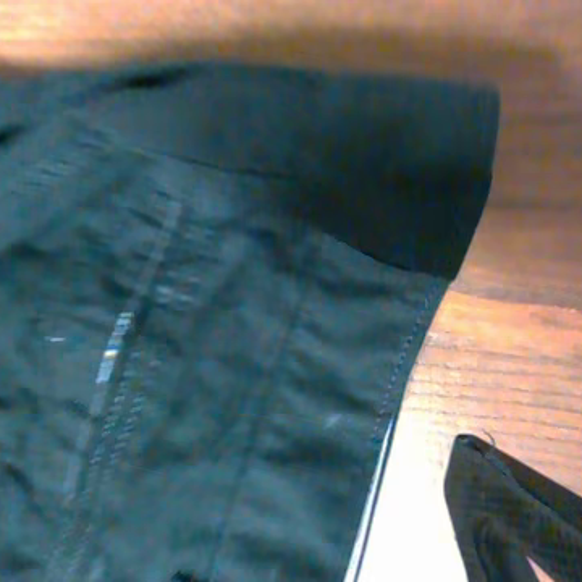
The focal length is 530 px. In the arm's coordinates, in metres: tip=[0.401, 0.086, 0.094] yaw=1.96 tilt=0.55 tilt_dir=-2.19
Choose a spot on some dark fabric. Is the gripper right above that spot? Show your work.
Dark fabric: at (105, 269)
Going straight down, the gripper lands at: (291, 402)
Error right in the picture ≈ -0.067 m
Error up in the picture ≈ 0.045 m
Picture right, in the arm's axes = (cos(yaw), sin(yaw)) = (cos(1.96), sin(1.96)) = (-0.379, 0.925)
Picture up, in the arm's axes = (-sin(yaw), cos(yaw)) = (-0.925, -0.379)
Move = error right × picture right + error up × picture up = -0.067 × (-0.379, 0.925) + 0.045 × (-0.925, -0.379) = (-0.016, -0.079) m
New position = tip + move = (0.401, 0.086) + (-0.016, -0.079) = (0.385, 0.007) m
Distance to move = √((-0.016)² + (-0.079)²) = 0.081 m
Lined up (within 0.02 m)? 0.081 ≥ 0.02, so no
